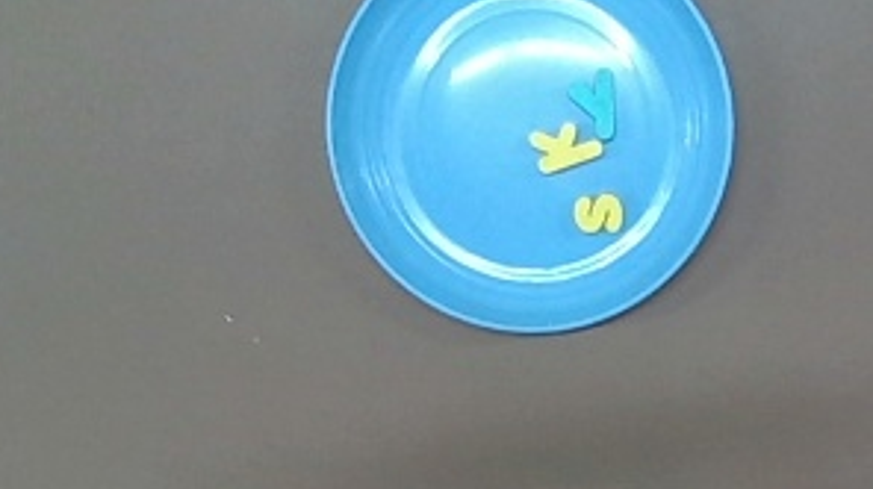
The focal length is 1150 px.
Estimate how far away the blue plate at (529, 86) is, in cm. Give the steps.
Physical span ~ 19.6 cm
Edge pixels: (328, 125), (732, 125)
Span in pixels = 732 - 328 = 404 px
Depth = focal length * physical span / span in pixels = 1150 * 19.6 / 404 = 55.8 cm
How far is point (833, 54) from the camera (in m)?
0.56
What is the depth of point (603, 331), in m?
0.60
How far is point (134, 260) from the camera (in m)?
0.59
